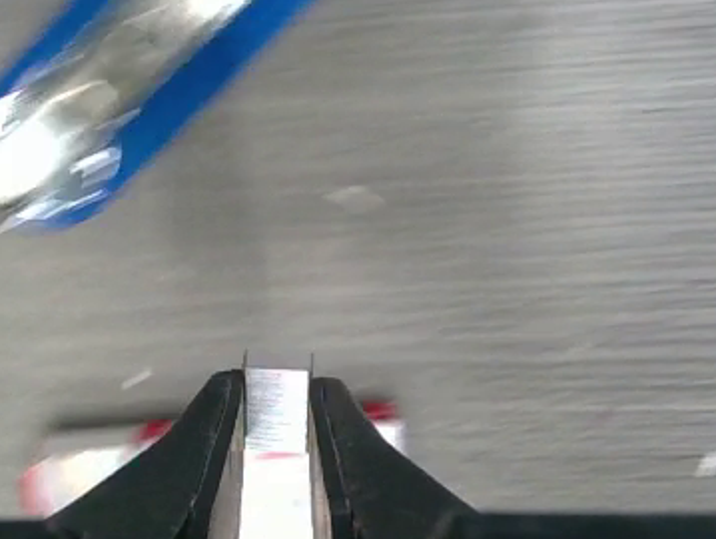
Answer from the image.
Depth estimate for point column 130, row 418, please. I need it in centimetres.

21 cm

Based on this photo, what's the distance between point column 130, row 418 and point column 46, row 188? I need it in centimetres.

8 cm

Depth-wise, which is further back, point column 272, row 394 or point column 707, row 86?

point column 707, row 86

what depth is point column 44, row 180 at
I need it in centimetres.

15 cm

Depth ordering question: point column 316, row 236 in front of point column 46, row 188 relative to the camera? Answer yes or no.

no

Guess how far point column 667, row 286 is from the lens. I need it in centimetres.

20 cm

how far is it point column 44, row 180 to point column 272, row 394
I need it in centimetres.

6 cm

